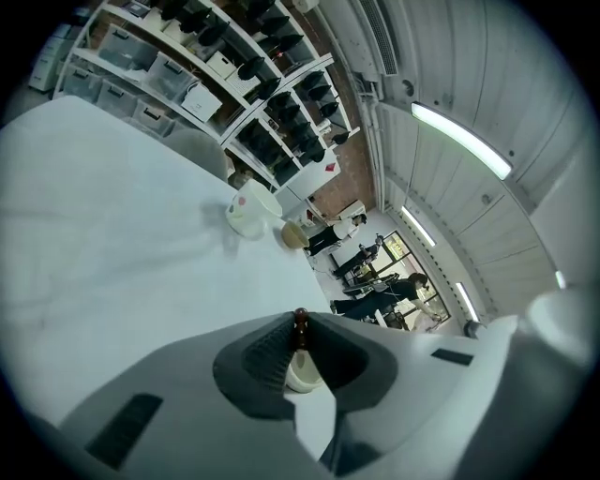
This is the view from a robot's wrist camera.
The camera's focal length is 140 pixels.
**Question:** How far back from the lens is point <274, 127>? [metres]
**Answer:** Maybe 1.515 m.

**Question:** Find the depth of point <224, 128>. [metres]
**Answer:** It's roughly 1.457 m from the lens.

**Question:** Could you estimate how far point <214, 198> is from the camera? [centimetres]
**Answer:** Approximately 29.9 cm.

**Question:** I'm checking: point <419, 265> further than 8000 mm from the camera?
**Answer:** no

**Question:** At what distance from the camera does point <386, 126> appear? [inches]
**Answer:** That's 88.8 in.

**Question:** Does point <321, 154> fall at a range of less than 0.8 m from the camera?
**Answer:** no

